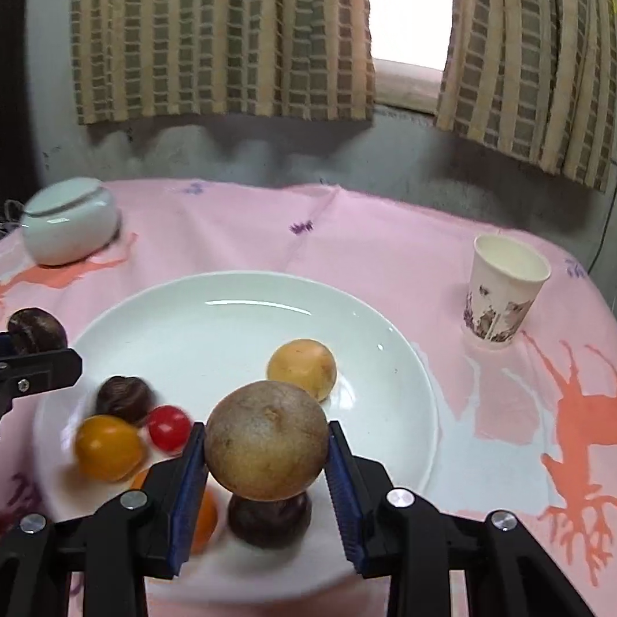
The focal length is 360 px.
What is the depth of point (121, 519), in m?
0.068
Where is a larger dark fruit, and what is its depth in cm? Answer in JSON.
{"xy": [261, 524], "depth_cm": 15.1}
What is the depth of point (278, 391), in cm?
10.9
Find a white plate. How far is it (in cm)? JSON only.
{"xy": [201, 336], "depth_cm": 28.0}
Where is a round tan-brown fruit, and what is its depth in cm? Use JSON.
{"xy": [268, 430], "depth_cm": 9.9}
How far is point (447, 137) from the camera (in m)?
0.695
